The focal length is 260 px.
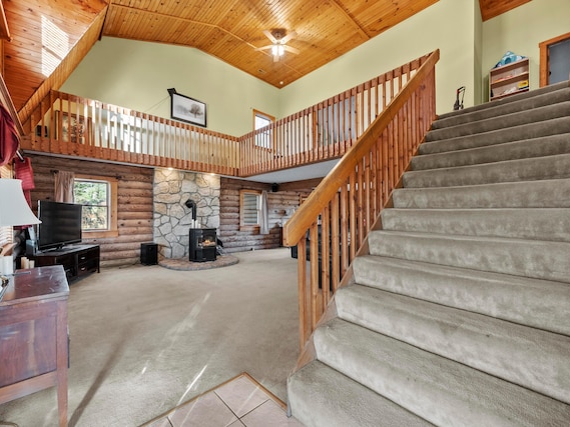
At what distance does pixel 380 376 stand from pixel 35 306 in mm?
1796

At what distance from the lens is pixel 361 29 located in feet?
20.7

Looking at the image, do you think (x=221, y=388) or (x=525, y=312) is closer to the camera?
(x=525, y=312)

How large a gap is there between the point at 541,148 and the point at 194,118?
6949 mm

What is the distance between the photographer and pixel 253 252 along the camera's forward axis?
785cm

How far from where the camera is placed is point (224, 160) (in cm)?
707

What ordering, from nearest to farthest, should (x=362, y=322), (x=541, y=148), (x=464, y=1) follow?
(x=362, y=322) < (x=541, y=148) < (x=464, y=1)

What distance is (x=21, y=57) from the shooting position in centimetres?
251

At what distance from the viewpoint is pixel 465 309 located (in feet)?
4.68

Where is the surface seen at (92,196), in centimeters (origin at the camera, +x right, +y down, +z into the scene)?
(-420, -37, 539)

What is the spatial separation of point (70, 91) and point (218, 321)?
5.69 meters

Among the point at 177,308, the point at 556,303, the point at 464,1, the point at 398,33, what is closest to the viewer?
the point at 556,303

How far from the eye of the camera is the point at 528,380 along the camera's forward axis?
3.51 feet

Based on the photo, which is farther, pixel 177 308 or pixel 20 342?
pixel 177 308

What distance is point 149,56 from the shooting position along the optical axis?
6218mm

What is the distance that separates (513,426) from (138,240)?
645 cm

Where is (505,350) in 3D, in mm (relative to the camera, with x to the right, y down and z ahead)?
(911, 571, 1128)

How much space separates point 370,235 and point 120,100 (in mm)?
6394

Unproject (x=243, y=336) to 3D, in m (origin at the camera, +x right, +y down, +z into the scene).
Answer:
(-0.39, 1.15, 2.38)

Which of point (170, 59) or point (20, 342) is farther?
point (170, 59)

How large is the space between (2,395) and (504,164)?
3.57 m

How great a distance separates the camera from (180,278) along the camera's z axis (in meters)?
4.51

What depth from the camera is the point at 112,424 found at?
1351mm
